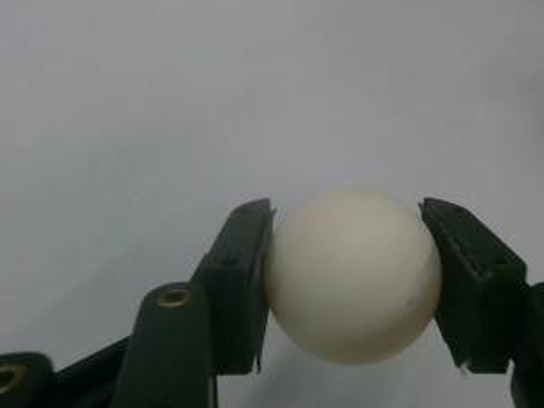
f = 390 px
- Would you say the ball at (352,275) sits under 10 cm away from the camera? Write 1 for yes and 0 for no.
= 1
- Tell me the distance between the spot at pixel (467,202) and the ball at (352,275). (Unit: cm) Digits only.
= 16
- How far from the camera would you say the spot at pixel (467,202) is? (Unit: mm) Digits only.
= 195
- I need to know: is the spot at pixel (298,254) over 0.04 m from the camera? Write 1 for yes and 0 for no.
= 1
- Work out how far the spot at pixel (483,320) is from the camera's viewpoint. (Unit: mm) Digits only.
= 60
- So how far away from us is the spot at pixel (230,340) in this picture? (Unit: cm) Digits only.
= 7
